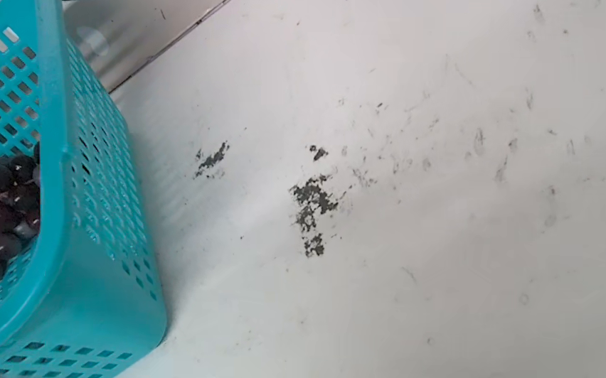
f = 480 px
Operator: Compute the depth of the surface at (x=242, y=227) in camera coordinates. Give it in centimetres. Number only.
Robot: 27.8
Operator: If I'm looking through this camera, how far away is the surface at (x=230, y=28) (centimetres)? Number only.
Robot: 38.6
Operator: I'd like to know the distance between the surface at (x=414, y=371) and the surface at (x=313, y=342). Give it in centimetres. Number only.
Robot: 5.0
